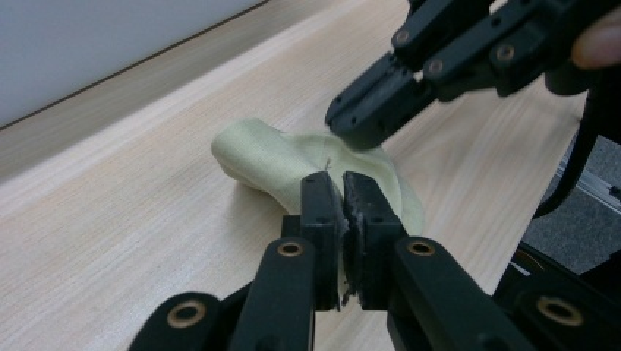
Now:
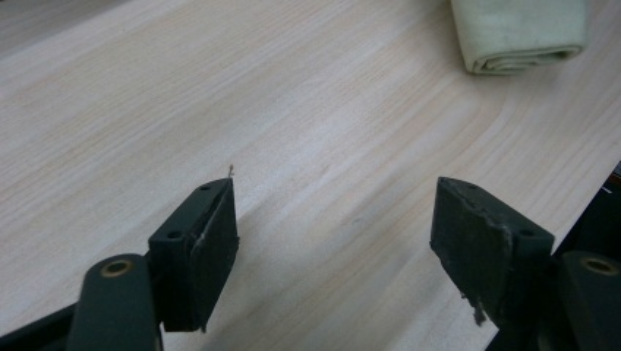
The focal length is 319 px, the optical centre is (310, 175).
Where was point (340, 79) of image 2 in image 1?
[221, 254]
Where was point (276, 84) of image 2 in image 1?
[155, 266]
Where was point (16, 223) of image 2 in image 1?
out of view
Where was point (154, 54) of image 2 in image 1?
[26, 242]
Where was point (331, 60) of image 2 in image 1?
[215, 233]
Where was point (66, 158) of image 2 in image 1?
out of view
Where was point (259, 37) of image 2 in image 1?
[144, 212]
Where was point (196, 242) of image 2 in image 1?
on the gripper
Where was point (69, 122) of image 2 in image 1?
out of view
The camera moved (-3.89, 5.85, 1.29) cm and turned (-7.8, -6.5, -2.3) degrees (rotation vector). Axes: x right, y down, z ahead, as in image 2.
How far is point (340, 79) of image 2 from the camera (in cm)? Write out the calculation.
Same point in image 1: (221, 254)
Lens distortion: small
With the camera's turn undone = (221, 254) rotated by (7.8, 6.5, 2.3) degrees = (258, 205)
Shift in y = 205 − 79 = 126 px
Pixels from centre = 205 − 175 = 30 px
Depth = (focal length × move down − pixels from centre × move ahead) ÷ shift = (319 × 5.85 − 30 × 1.29) ÷ 126 = (1866.15 − 38.7) ÷ 126 = 1827.45 ÷ 126 = 14.5 cm
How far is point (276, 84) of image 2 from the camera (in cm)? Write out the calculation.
Same point in image 1: (155, 266)
Lens distortion: small
With the camera's turn undone = (155, 266) rotated by (7.8, 6.5, 2.3) degrees = (199, 212)
Shift in y = 212 − 84 = 128 px
Pixels from centre = 212 − 175 = 37 px
Depth = (focal length × move down − pixels from centre × move ahead) ÷ shift = (319 × 5.85 − 37 × 1.29) ÷ 128 = (1866.15 − 47.73) ÷ 128 = 1818.42 ÷ 128 = 14.2 cm
